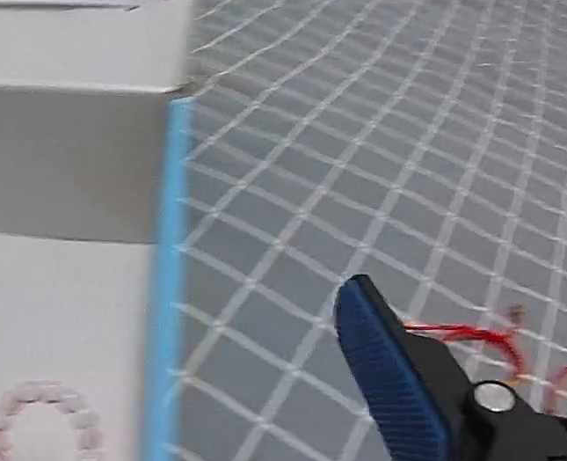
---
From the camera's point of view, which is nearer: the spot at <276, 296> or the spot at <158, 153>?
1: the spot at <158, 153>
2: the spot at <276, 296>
1
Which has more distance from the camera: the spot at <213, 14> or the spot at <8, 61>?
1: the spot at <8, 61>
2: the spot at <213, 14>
2
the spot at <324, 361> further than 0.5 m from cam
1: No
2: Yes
1
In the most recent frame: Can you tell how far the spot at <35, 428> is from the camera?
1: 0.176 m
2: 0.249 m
2
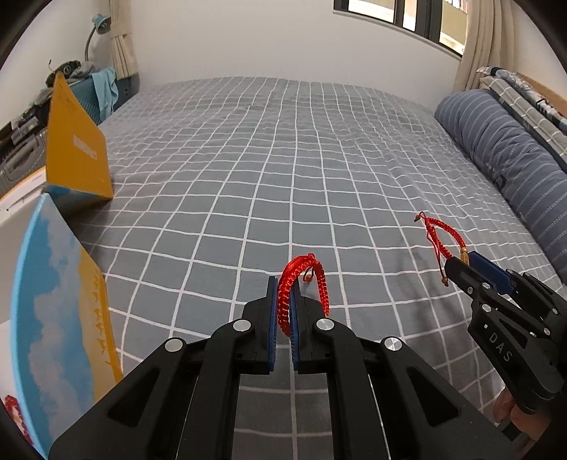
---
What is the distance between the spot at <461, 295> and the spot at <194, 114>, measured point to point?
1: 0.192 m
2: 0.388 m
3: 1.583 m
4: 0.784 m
4
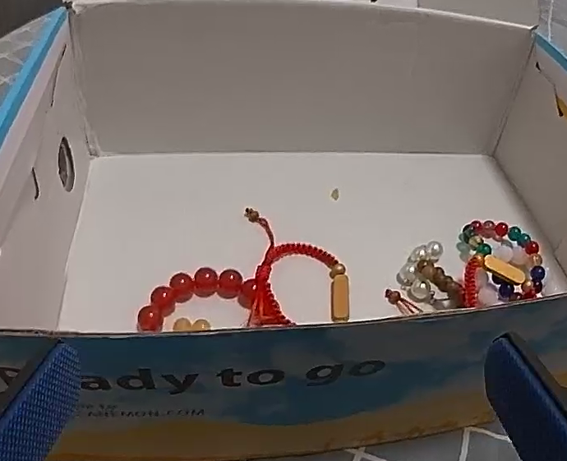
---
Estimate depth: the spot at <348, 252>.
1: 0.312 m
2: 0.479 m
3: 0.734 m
1
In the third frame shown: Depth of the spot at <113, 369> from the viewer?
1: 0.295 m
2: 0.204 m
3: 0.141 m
3
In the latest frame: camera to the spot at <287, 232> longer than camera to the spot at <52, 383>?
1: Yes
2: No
1
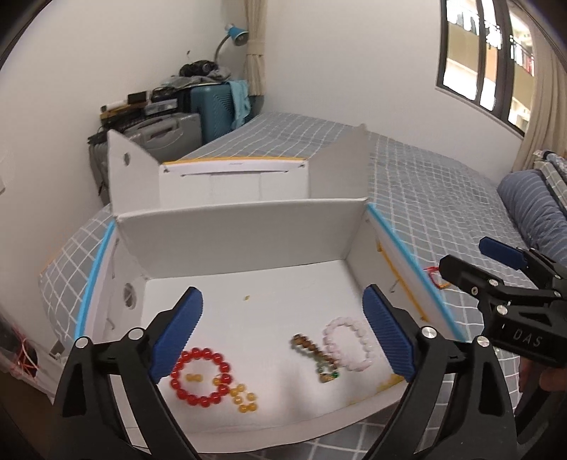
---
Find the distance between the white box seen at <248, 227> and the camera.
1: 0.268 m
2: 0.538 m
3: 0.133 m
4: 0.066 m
1
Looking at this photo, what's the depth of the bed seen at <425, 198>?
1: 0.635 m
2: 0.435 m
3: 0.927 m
1
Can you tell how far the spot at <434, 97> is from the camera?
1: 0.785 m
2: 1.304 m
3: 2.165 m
1
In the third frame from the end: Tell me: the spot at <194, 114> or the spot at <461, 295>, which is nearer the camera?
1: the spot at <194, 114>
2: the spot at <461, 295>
2
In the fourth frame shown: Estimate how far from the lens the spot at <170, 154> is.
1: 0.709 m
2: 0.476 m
1
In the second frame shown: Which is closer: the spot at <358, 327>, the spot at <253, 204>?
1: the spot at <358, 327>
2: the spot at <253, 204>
1
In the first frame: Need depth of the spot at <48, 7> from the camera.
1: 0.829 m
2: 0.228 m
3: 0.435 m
3
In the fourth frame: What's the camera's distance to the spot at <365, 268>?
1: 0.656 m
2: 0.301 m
2
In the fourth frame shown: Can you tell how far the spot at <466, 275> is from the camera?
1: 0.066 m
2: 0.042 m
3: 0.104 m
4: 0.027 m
3
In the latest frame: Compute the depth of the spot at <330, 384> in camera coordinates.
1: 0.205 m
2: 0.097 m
1
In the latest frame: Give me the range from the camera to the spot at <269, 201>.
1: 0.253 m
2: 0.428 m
1
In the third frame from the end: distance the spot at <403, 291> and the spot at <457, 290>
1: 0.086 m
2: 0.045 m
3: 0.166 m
1
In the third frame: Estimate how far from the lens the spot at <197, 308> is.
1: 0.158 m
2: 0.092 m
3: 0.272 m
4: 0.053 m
3
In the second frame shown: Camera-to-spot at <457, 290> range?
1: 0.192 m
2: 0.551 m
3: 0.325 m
1
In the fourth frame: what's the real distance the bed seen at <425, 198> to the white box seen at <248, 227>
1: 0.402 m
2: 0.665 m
2
